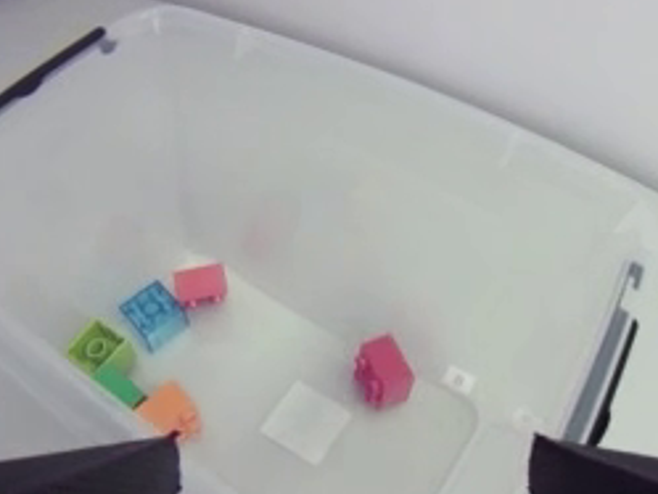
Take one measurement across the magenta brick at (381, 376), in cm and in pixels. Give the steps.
Actual size ≈ 4.0 cm
Edges: (367, 342), (394, 405)
Apparent size = √((394 - 367)² + (405 - 342)²) = 69 px
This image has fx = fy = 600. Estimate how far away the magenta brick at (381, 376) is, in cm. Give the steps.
Distance = focal length · actual size / apparent size = 600 · 4.0 / 69 = 34.8 cm
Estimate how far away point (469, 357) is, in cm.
32.9
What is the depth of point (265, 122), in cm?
29.8
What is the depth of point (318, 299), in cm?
36.8
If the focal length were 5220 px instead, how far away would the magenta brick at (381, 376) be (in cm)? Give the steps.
Distance = focal length · actual size / apparent size = 5220 · 4.0 / 69 = 302.6 cm
